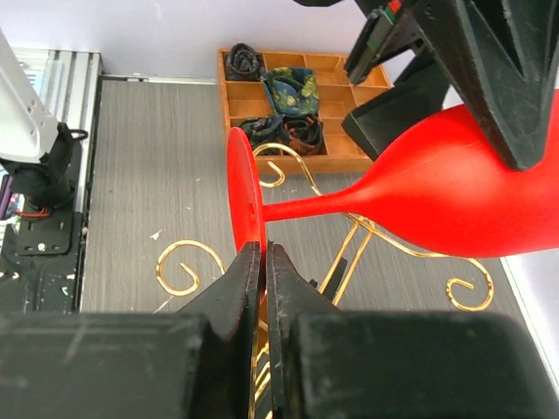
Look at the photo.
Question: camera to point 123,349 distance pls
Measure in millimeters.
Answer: Approximately 32 millimeters.

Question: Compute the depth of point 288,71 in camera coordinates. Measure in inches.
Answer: Approximately 27.5 inches.

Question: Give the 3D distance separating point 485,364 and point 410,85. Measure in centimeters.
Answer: Approximately 24.6 centimeters.

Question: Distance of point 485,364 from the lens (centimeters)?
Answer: Approximately 3.2 centimeters.

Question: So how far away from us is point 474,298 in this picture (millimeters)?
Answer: Approximately 655 millimeters.

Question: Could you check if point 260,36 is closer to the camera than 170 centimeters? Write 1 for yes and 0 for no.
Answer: 1

